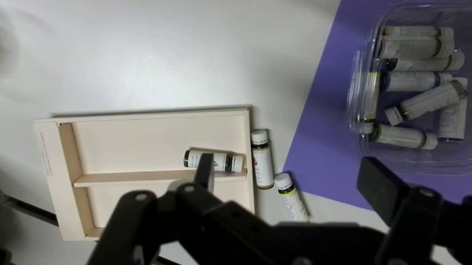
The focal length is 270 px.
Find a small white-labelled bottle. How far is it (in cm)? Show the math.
Pixel: (451, 131)
Edge pixels: (450, 142), (453, 104)
Apparent span = sqrt((453 - 450)^2 + (142 - 104)^2) = 38 px
Actual span: about 4.5 cm
Depth = focal length * actual span / apparent span = 270 * 4.5 / 38 = 32.0 cm
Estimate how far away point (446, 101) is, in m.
0.305
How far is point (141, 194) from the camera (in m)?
0.108
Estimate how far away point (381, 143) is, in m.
0.357
